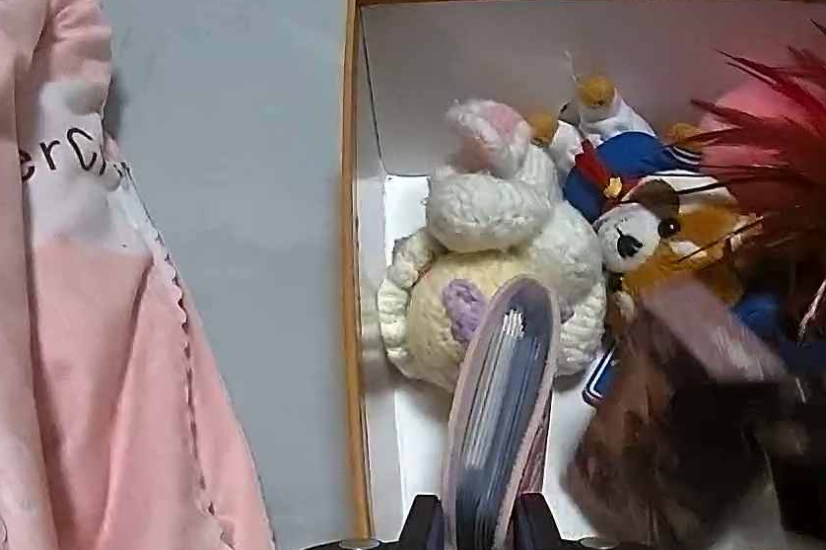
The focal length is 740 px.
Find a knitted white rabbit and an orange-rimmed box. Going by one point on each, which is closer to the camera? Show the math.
Knitted white rabbit: at (499, 220), depth ≈ 23.7 cm
Orange-rimmed box: at (433, 37), depth ≈ 27.2 cm
Compare the depths: 23.7 < 27.2
Answer: knitted white rabbit
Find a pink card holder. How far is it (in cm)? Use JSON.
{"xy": [493, 460], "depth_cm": 14.5}
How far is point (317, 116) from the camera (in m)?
0.372
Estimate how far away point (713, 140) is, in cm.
26.2
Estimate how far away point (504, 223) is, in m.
0.237
